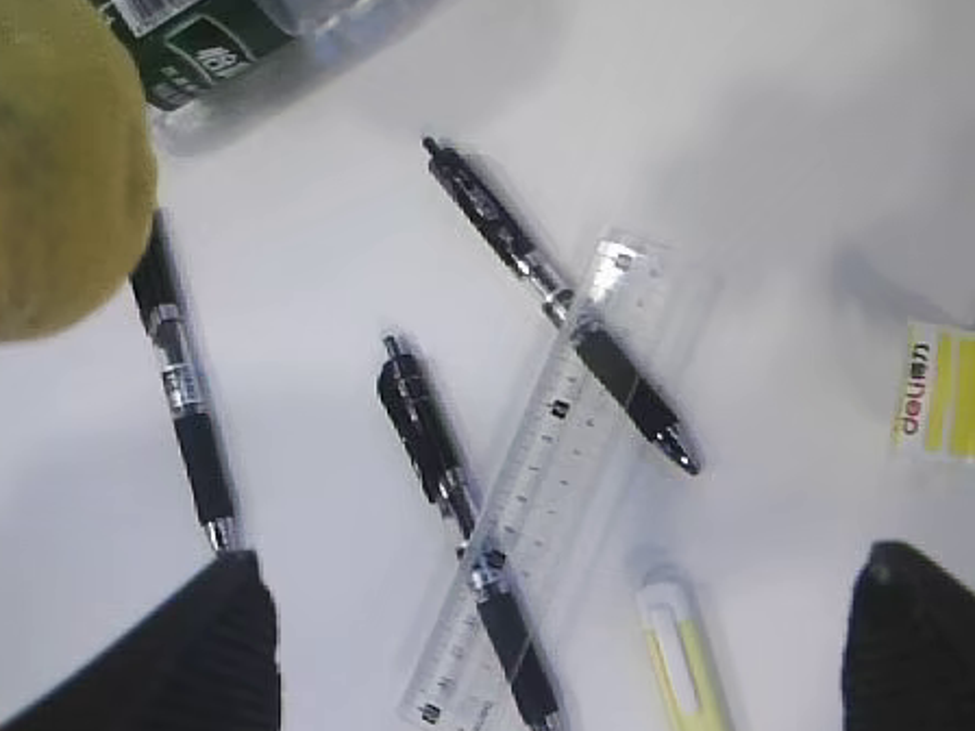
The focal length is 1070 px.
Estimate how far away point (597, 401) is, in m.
0.338
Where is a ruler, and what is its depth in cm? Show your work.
Pixel: (571, 427)
Endpoints: (499, 472), (587, 510)
Span in the image = sqrt((587 - 499)^2 + (510 - 472)^2) = 96 px
True span: about 3.1 cm
Distance from the camera = focal length * true span / span in the image = 1070 * 3.1 / 96 = 34.6 cm
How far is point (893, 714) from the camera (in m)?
0.105
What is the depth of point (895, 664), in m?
0.104
